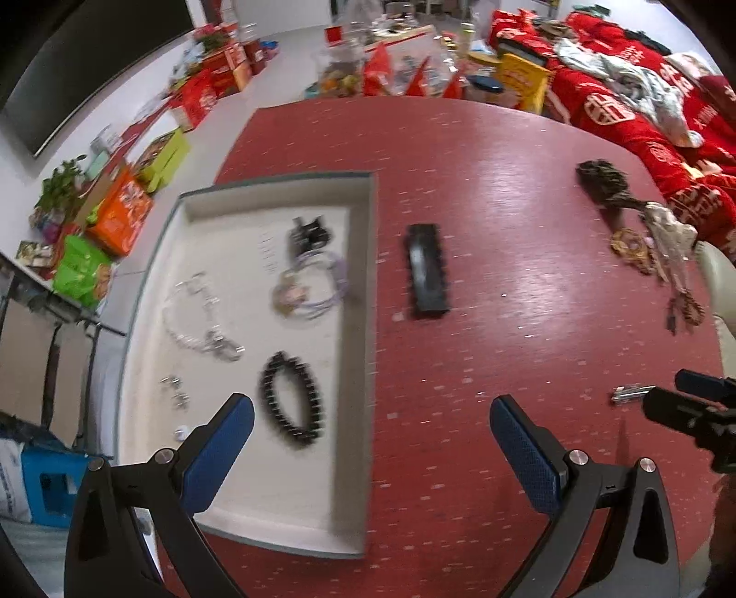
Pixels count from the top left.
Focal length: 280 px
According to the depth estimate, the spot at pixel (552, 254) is 23.0 centimeters from the camera.
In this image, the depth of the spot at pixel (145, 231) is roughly 101.3 centimeters.
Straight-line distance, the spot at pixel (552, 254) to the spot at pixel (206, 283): 32.7 centimeters.
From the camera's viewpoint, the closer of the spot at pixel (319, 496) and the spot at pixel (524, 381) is the spot at pixel (319, 496).
